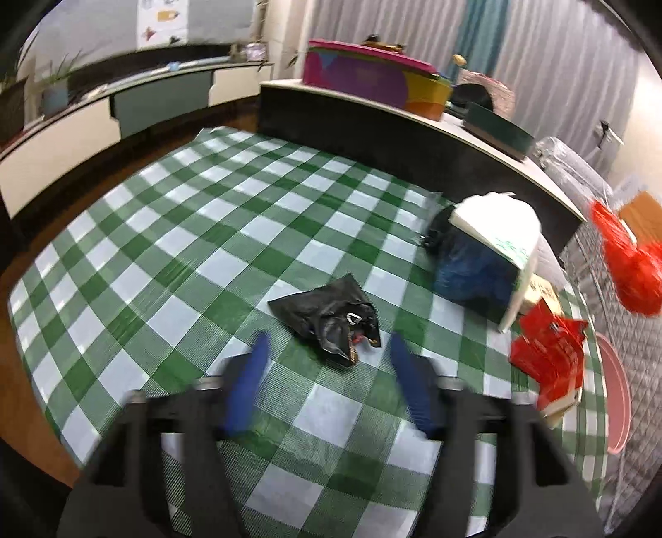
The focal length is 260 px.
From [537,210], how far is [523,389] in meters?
0.277

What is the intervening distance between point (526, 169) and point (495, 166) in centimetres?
9.3

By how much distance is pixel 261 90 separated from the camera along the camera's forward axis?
34.0 cm

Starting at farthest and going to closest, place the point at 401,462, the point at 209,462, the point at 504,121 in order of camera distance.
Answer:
the point at 504,121
the point at 401,462
the point at 209,462

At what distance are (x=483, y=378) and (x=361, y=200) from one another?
0.231 metres

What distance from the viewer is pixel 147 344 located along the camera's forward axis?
0.132 m

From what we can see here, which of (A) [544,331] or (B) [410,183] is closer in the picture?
(A) [544,331]

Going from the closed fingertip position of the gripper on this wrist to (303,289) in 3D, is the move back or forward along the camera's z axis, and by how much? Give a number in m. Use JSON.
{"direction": "forward", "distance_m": 0.059}

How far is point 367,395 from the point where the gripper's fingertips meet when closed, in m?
0.050

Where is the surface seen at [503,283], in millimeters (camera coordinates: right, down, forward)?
(146, 11, 180)

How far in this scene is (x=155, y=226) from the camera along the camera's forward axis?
0.663ft

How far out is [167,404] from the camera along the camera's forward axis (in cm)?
6.2

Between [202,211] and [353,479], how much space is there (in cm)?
25.7

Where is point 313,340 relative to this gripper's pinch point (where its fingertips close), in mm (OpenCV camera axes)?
(-11, 12, 32)

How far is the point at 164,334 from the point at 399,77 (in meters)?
0.414

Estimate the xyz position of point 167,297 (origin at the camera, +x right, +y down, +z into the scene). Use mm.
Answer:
(-120, 21, 159)

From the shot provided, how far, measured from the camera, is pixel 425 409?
0.068m

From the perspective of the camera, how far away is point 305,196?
0.909 ft

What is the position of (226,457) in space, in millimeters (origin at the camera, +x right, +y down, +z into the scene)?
(-56, 101, 101)

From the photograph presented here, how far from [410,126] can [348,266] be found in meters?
0.236

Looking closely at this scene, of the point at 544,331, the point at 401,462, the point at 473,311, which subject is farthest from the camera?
the point at 473,311

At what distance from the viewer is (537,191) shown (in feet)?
0.884

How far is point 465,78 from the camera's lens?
23.04 inches

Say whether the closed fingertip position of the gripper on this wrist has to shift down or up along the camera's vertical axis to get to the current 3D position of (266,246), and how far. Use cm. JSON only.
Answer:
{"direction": "up", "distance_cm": 5.5}

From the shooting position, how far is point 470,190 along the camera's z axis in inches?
12.66

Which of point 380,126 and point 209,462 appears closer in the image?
point 209,462

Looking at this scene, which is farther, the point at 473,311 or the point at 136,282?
the point at 473,311
